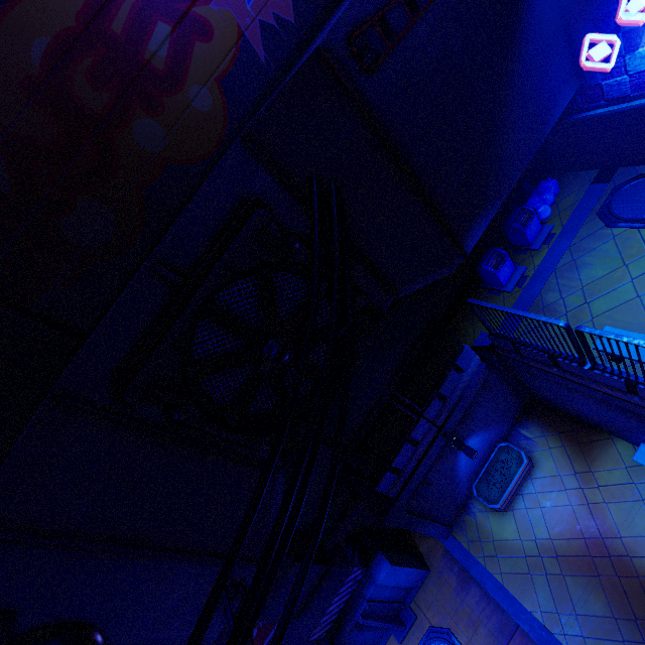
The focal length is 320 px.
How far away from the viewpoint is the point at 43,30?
5176mm

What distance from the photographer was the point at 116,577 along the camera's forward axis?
225 inches

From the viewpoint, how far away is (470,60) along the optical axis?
254 inches

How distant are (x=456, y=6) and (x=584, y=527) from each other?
13.8m

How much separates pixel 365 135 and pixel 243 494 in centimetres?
819

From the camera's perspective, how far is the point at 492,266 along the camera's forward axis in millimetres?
10484

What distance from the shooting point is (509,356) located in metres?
9.60

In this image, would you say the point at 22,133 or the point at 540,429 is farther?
the point at 540,429

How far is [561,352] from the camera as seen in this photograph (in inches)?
304

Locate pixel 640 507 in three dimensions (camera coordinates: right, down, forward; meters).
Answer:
(9.13, 5.31, 9.26)

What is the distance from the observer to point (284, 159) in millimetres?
6367

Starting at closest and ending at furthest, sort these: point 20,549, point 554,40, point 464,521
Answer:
point 20,549 < point 554,40 < point 464,521

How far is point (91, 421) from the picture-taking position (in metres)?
5.99

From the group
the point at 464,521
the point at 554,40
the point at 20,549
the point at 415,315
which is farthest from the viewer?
the point at 464,521

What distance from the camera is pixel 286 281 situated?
269 inches

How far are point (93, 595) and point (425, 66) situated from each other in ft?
36.7

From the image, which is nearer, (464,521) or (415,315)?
(415,315)

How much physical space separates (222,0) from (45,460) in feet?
29.2

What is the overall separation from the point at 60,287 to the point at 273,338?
4143 millimetres

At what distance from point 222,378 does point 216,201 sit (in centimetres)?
352

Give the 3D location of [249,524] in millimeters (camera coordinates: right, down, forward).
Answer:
(-962, 2660, 4246)

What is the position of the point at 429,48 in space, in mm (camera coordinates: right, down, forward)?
(1973, -5031, 5930)
